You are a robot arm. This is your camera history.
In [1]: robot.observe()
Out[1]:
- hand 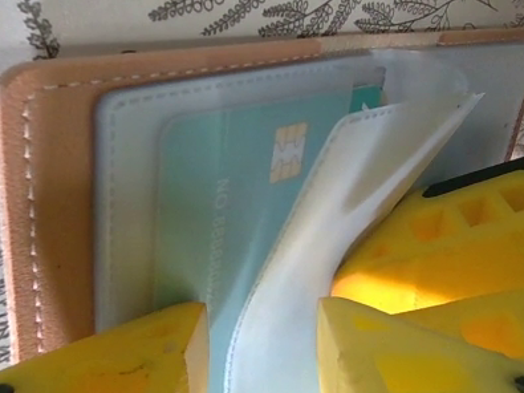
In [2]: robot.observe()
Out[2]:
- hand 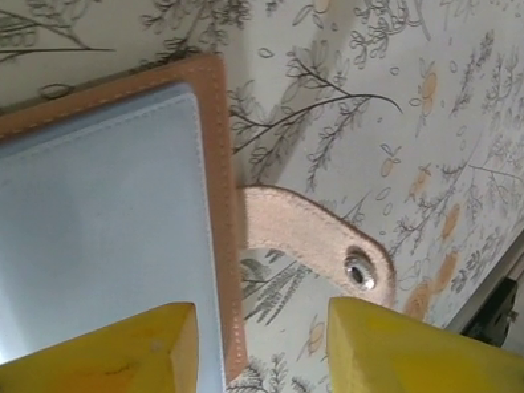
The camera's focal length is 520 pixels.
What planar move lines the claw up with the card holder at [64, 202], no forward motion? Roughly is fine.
Left: 4cm, up: 2cm.

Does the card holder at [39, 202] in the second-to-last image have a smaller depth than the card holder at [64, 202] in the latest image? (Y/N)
Y.

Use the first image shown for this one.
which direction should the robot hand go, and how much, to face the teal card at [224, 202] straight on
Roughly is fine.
Left: 1cm, up: 2cm.

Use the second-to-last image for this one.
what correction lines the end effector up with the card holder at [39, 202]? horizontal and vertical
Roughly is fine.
Left: 3cm, up: 3cm.

